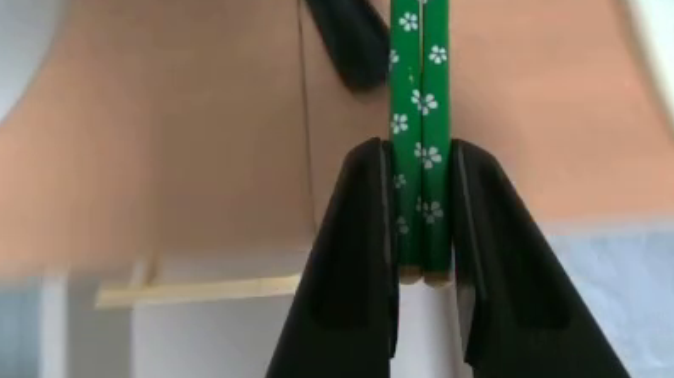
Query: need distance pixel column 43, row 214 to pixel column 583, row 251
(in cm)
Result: approx. 90 cm
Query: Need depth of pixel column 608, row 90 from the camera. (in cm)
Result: approx. 18 cm
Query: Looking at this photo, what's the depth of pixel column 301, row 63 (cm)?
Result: approx. 19 cm
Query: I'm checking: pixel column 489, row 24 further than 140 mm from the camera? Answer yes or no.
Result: yes
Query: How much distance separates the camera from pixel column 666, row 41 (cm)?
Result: approx. 18 cm
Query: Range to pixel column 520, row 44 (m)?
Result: approx. 0.19 m
